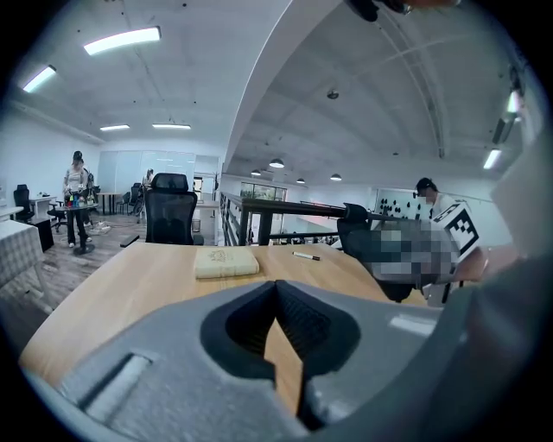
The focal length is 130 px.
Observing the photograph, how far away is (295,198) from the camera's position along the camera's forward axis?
7215 mm

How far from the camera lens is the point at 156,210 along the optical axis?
0.963m

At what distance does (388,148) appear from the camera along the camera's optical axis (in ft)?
12.453

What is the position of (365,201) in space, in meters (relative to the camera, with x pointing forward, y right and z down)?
(5.847, 4.518, -0.828)

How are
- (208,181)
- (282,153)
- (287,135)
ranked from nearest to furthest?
(287,135) → (208,181) → (282,153)

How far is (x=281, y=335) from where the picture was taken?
23.1 cm

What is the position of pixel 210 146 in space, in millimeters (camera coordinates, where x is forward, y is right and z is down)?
(4056, -2344, -2573)

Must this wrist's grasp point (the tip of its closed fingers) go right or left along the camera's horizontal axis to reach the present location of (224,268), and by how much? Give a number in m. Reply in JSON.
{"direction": "left", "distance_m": 0.180}

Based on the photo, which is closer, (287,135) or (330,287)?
(330,287)

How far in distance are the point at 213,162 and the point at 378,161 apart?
700.4 centimetres

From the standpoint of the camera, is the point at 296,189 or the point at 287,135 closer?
the point at 287,135

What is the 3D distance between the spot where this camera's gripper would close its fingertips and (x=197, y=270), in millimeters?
385

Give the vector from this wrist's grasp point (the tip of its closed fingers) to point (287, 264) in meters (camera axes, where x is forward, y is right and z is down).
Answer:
(0.457, 0.044, 0.158)

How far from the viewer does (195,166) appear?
14.360 feet

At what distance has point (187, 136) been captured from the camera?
3.510 metres

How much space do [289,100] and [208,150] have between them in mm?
3223

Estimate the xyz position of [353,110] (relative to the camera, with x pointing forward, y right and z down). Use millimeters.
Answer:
(2574, 2068, -2846)

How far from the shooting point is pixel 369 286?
0.426 metres

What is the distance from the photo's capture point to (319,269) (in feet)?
1.787

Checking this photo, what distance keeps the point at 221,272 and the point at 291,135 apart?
16.657ft

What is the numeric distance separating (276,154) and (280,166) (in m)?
1.560

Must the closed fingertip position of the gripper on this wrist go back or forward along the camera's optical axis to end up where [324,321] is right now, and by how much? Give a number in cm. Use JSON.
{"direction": "back", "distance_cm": 5.7}

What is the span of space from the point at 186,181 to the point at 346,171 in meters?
6.648

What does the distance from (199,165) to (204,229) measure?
276.8 centimetres

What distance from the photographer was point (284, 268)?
1.752ft

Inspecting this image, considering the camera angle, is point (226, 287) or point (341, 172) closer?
point (226, 287)

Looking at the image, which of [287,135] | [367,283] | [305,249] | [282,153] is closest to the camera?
[367,283]
